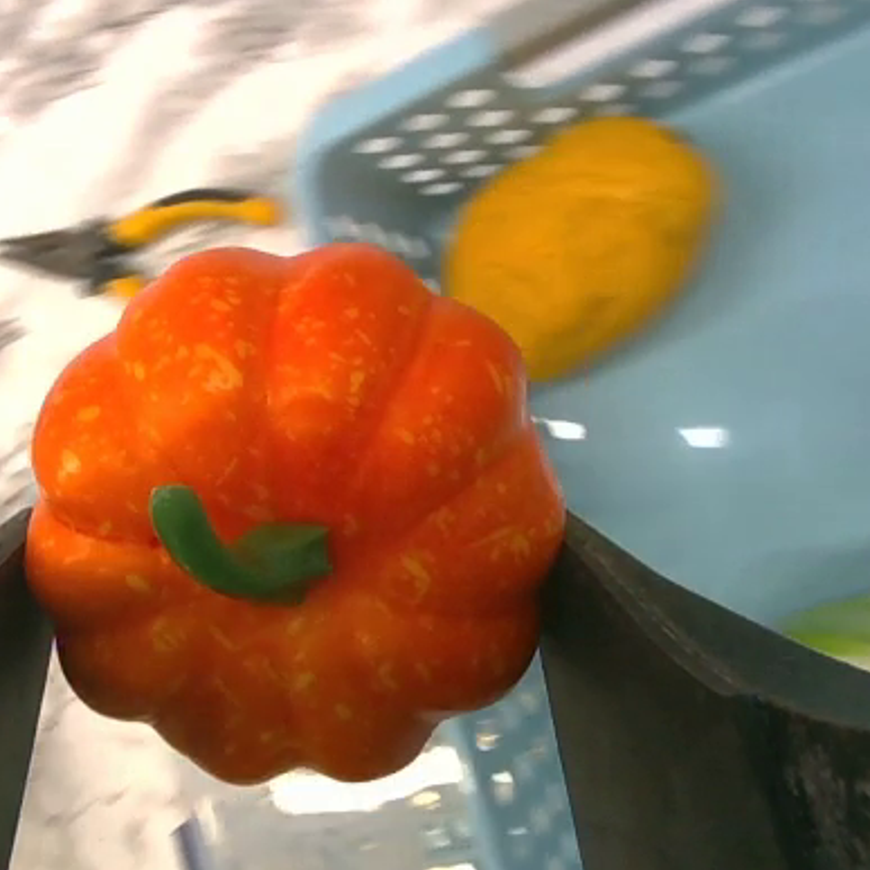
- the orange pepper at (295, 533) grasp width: 7.0 cm
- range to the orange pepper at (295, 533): 10.6 cm
